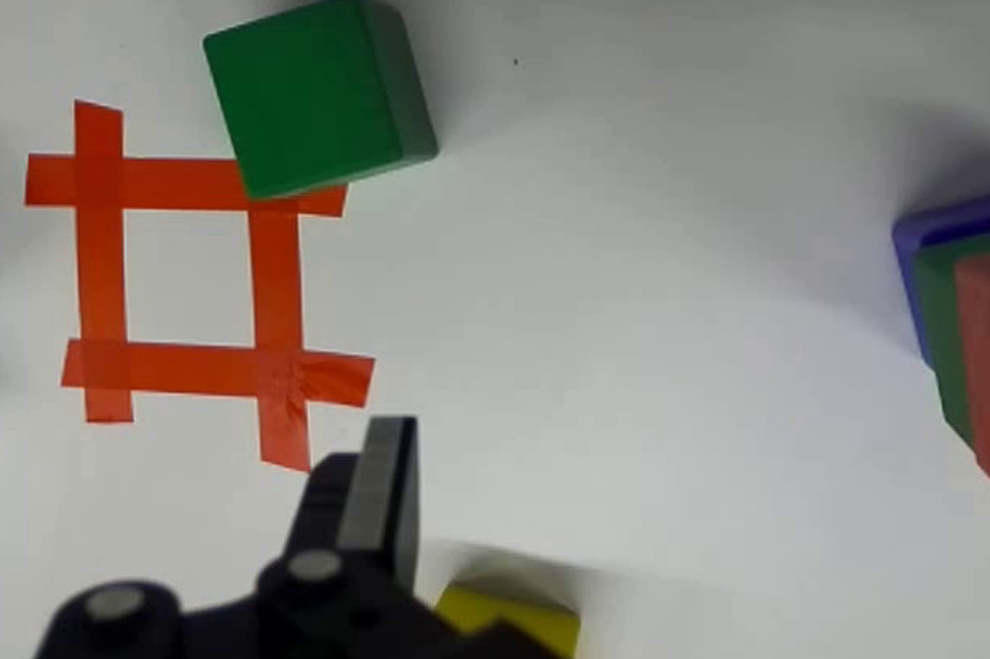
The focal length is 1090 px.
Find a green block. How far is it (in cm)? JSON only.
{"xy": [312, 67], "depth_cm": 31.3}
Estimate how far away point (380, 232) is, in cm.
37.1
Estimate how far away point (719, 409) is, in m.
0.362
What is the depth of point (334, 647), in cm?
10.4
